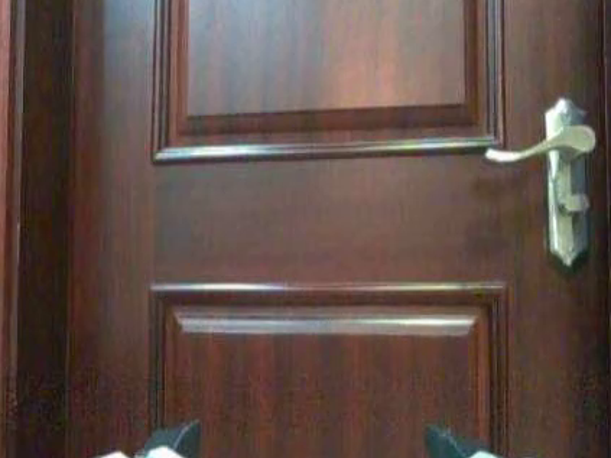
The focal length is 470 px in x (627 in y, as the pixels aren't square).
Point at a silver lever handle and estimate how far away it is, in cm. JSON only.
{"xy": [577, 137], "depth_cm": 51.9}
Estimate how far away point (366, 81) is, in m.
0.601
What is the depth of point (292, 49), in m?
0.615
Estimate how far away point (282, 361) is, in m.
0.597
